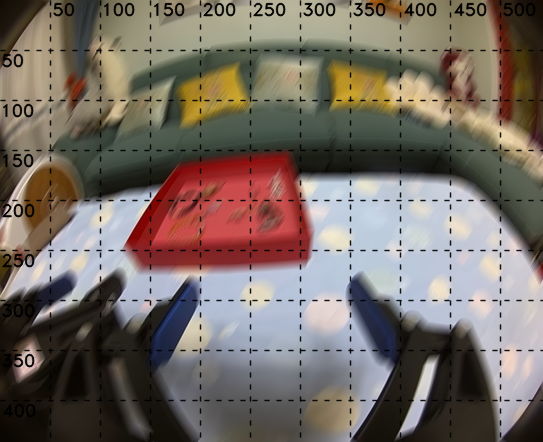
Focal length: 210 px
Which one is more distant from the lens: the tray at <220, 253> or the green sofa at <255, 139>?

the green sofa

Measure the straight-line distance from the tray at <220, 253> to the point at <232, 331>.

8.9 cm

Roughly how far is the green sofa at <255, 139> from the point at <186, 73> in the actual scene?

98.8 cm

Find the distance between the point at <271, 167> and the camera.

42.0 cm

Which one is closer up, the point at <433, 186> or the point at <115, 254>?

the point at <115, 254>

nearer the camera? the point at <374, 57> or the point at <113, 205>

the point at <113, 205>

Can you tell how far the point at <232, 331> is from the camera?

19.0 cm

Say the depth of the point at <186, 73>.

117.8 cm

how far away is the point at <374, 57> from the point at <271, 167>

154.4 cm

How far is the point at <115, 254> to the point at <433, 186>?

67.0 cm

